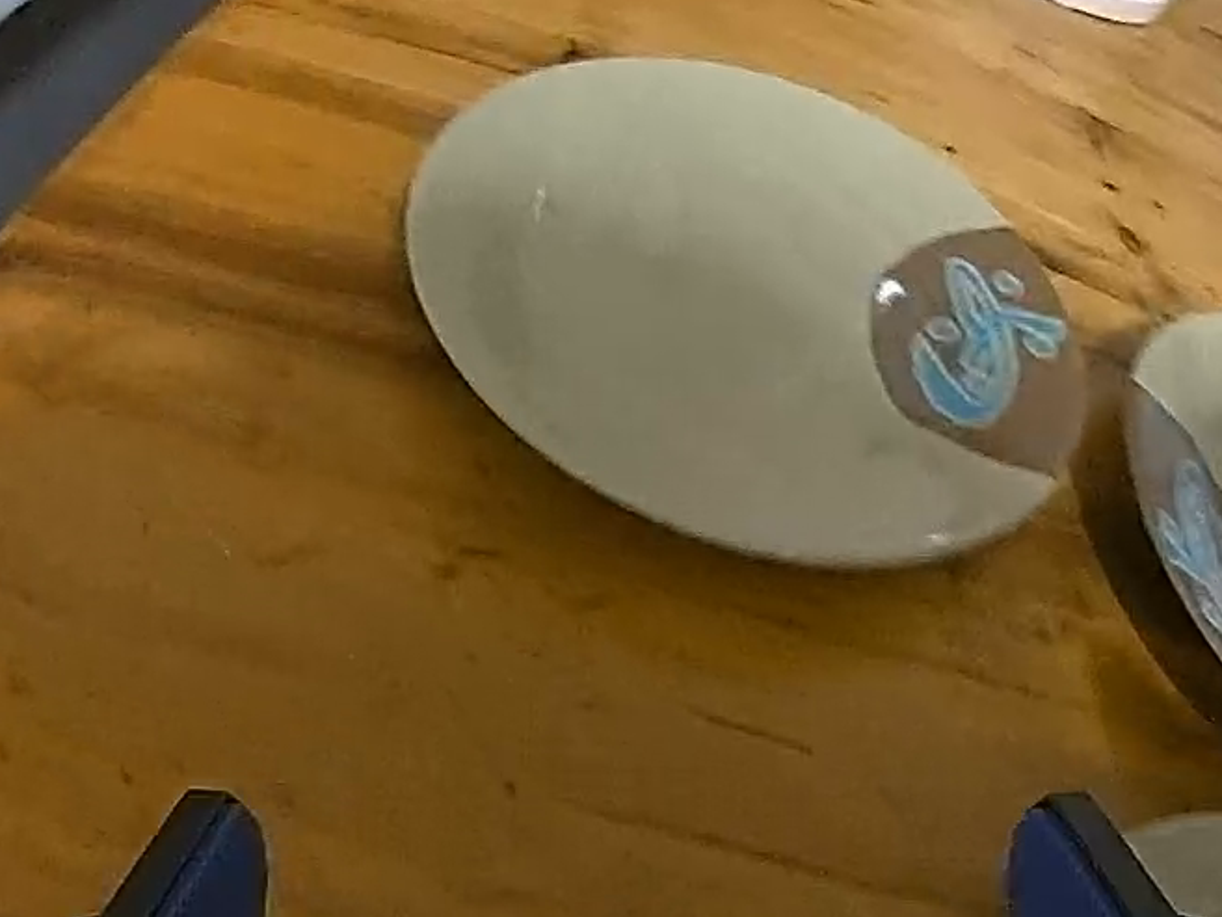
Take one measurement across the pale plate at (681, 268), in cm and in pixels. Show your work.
True size ≈ 14.7 cm
Edges: (425, 159), (1064, 460)
Size in pixels = √((1064 - 425)² + (460 - 159)²) = 706 px
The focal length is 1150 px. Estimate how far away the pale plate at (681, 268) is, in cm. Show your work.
Distance = focal length · true size / size in pixels = 1150 · 14.7 / 706 = 23.9 cm
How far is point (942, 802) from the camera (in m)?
0.194
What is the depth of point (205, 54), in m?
0.266
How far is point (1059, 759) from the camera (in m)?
0.205
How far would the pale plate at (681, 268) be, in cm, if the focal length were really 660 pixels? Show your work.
Distance = focal length · true size / size in pixels = 660 · 14.7 / 706 = 13.7 cm
